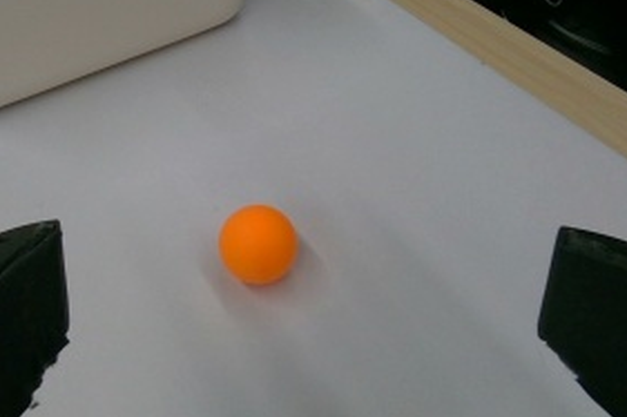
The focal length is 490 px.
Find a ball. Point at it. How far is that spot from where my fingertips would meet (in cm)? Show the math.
Where the fingertips would meet: at (291, 228), depth ≈ 11.2 cm
Ball: at (262, 241), depth ≈ 23.0 cm
Forward = object depth − fingertip depth = 23.0 − 11.2 = 11.8 cm
Right of the fingertips ≈ -0.5 cm
Down from the fingertips ≈ 1.3 cm
Total distance = √(forward² + right² + down²) = √(11.8² + (-0.5)² + 1.3²) = 11.9 cm
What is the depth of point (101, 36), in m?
0.33
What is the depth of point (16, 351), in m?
0.06
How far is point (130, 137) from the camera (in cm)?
32.1
